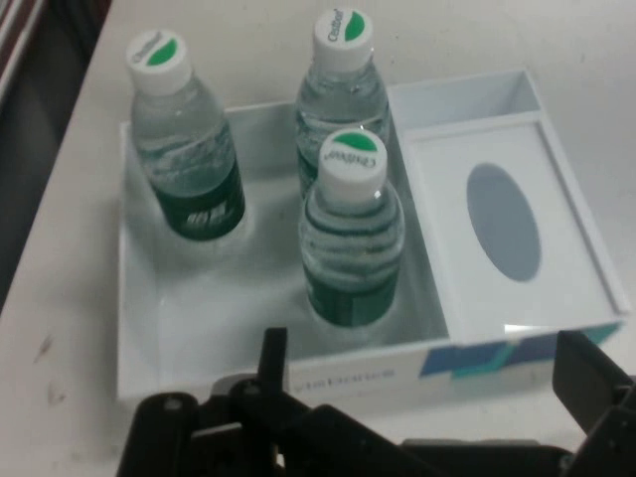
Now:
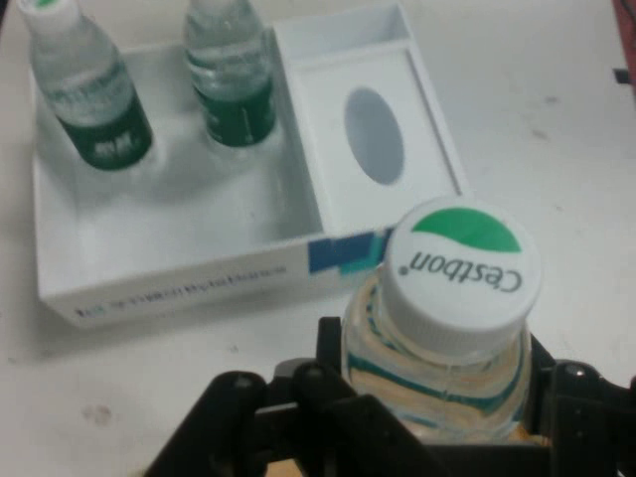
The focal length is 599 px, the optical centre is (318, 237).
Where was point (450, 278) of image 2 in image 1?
out of view
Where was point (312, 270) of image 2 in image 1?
[422, 374]
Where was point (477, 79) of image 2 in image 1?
[606, 155]
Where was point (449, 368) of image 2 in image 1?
out of view
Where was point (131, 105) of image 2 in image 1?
[230, 173]
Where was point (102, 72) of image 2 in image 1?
[208, 140]
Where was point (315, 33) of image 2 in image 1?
[431, 100]
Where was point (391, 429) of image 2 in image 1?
on the gripper
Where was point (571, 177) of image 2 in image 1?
out of view
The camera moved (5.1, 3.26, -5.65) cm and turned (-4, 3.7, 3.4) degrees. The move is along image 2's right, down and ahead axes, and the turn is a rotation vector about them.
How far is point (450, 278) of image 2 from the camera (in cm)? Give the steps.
In image 1: out of view, so can't triangulate
Depth: about 12.8 cm
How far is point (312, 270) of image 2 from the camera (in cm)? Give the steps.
In image 1: (422, 374)
Lens distortion: small
With the camera's turn undone = (422, 374) rotated by (4, -3.7, -3.4) degrees = (388, 324)
Shift in x = 388 - 312 = 76 px
Pixels from centre = 388 - 318 = 70 px
Depth = (focal length * move right - pixels from centre * move ahead) / shift = (599 * 5.1 - 70 * (-5.65)) / 76 = (3054.9 - (-395.5)) / 76 = 3450.4 / 76 = 45.4 cm
